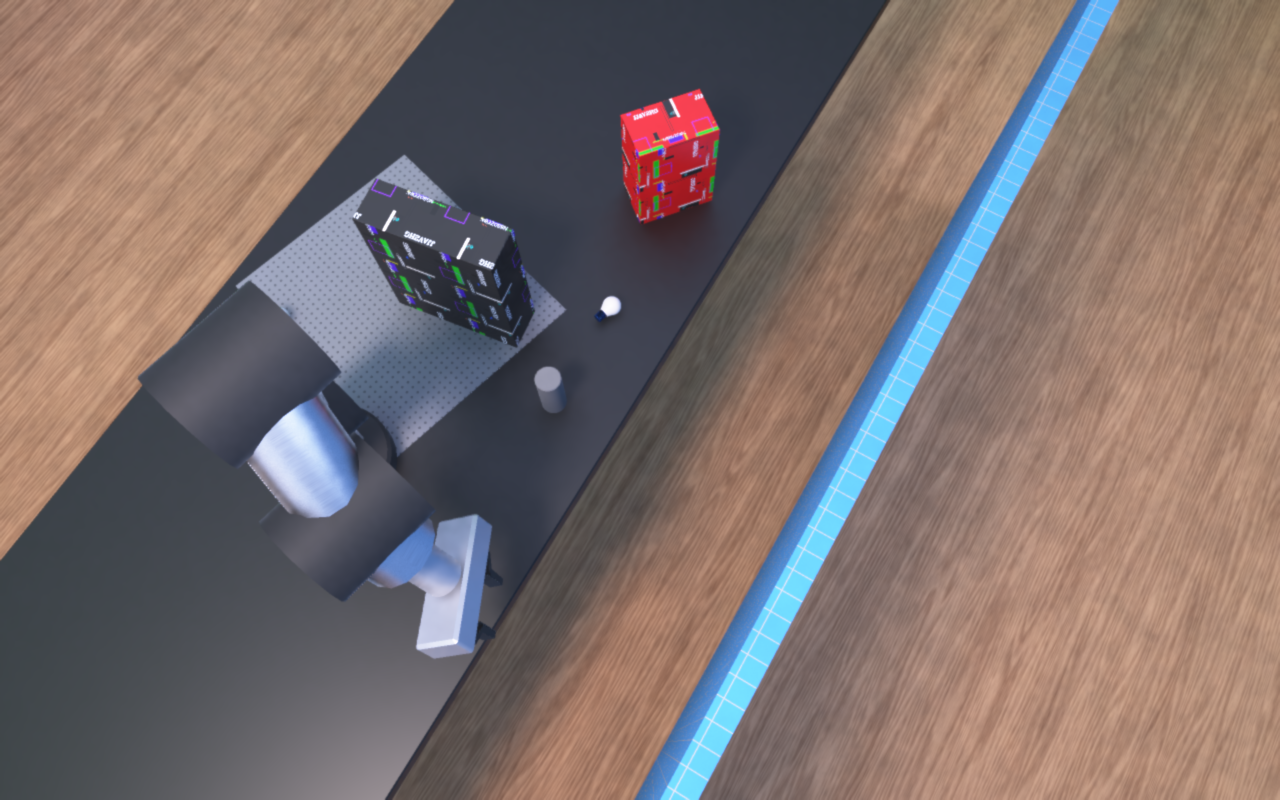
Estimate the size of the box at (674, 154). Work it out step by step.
Real size ≈ 12.7 cm
Opposite edges: (623, 172), (718, 140)
Apparent size = sqrt((718 - 623)^2 + (172 - 140)^2) = 100 px
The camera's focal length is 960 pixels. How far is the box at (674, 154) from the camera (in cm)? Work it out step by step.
Distance = focal length * real size / apparent size = 960 * 12.7 / 100 = 121.9 cm
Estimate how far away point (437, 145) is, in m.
1.33
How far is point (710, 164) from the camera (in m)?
1.21
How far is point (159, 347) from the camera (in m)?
1.92
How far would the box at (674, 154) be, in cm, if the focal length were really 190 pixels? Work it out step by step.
Distance = focal length * real size / apparent size = 190 * 12.7 / 100 = 24.1 cm
